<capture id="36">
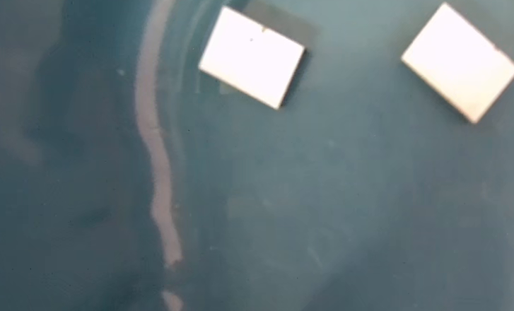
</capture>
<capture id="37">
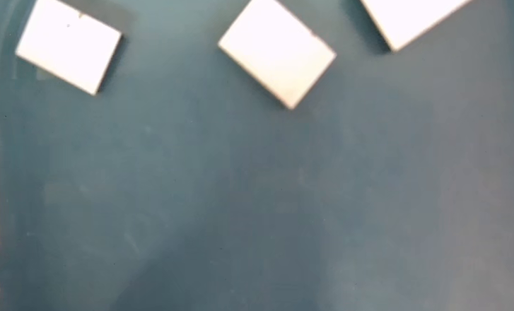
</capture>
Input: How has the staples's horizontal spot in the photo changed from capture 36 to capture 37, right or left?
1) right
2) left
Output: 2
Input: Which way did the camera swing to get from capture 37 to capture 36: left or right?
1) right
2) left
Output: 2
